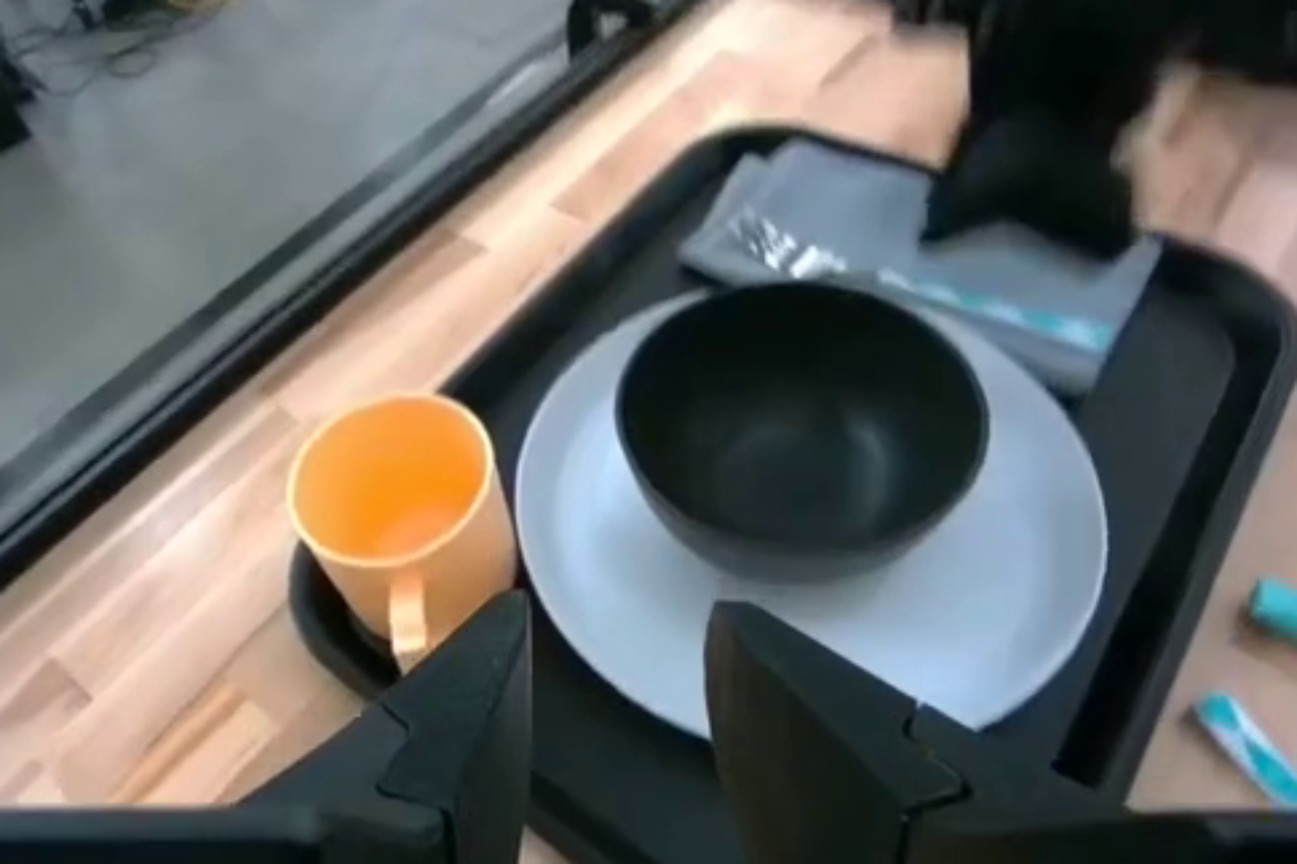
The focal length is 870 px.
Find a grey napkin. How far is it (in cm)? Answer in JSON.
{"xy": [819, 207], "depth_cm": 52.5}
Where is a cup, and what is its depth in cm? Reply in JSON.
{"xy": [399, 506], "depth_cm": 40.8}
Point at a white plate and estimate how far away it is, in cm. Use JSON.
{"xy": [964, 619], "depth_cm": 37.1}
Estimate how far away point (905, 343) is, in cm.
38.7
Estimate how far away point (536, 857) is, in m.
0.35
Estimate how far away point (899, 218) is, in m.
0.51
